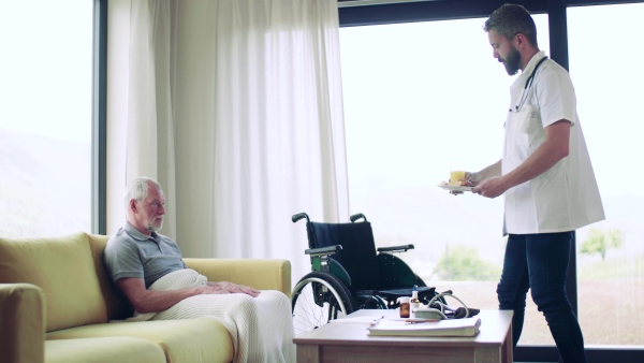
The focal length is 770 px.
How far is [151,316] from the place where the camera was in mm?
2879

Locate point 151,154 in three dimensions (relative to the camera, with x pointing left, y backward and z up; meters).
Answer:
(0.94, -4.24, 0.15)

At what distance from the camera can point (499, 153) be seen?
4320mm

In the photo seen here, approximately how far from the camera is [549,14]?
427 cm

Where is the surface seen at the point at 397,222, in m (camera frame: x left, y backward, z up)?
(-0.44, -4.48, -0.24)

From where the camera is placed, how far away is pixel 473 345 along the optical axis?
1.97m

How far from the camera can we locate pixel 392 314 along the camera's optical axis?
263 centimetres

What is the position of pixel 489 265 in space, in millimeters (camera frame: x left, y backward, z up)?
(-946, -4312, -474)

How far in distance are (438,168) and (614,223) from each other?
100 centimetres

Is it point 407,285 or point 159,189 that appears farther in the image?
point 407,285

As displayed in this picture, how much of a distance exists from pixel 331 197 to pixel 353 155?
37 cm

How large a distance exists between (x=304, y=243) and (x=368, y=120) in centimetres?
83

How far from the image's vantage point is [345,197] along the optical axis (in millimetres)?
4371

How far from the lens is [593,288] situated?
13.7 feet

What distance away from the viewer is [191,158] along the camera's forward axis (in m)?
4.66

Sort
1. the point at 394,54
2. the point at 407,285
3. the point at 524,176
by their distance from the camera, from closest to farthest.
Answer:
the point at 524,176, the point at 407,285, the point at 394,54

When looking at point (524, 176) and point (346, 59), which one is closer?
point (524, 176)

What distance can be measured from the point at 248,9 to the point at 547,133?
7.87 feet

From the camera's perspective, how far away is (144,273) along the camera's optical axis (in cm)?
304

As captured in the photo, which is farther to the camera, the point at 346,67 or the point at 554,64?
the point at 346,67

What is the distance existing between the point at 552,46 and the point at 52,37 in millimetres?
2670

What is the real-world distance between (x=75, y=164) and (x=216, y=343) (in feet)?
6.01

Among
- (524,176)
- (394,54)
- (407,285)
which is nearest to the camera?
(524,176)
